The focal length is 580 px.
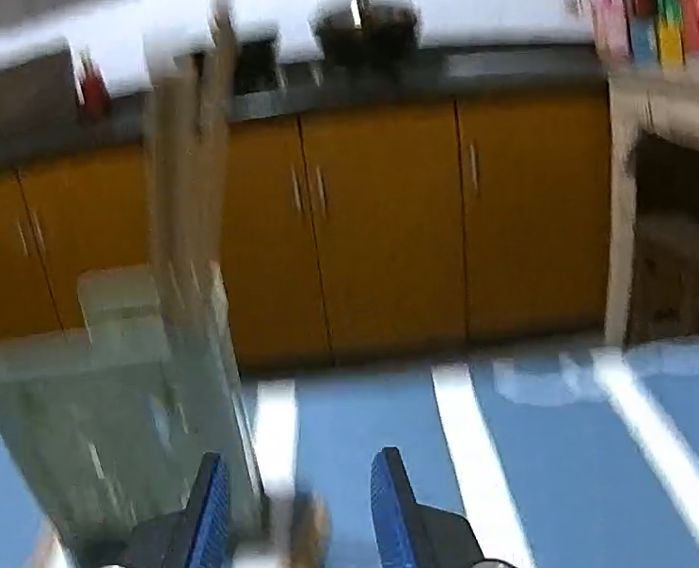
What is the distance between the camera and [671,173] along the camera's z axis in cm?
134.5

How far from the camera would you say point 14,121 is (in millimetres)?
1728

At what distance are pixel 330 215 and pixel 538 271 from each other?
573 mm

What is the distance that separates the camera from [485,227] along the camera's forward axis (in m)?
1.446

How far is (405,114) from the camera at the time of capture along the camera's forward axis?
132.7 centimetres

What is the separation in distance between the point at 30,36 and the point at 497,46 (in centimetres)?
159.8

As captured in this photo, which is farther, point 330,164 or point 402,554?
point 330,164

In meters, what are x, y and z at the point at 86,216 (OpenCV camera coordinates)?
(-0.671, -0.182, 1.378)

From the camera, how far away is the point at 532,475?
337 millimetres

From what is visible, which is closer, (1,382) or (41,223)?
(1,382)

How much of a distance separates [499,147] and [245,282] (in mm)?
725

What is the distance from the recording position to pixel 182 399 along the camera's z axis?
0.811 ft

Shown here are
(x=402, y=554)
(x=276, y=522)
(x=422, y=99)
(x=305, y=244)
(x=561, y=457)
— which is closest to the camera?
(x=402, y=554)

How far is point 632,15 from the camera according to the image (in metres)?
1.636

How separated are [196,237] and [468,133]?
49.03 inches

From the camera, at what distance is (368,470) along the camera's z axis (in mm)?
359

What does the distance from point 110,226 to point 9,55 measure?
3.108 feet

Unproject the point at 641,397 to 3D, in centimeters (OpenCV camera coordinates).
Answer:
(22.2, 8.1, 39.4)

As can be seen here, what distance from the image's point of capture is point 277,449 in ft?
1.264

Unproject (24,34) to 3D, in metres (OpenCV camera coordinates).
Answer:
(-1.114, -0.902, 1.676)

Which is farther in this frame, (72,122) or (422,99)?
(72,122)

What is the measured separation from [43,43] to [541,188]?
5.478 ft

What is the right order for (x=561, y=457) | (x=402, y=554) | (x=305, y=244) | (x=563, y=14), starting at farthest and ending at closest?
(x=563, y=14)
(x=305, y=244)
(x=561, y=457)
(x=402, y=554)
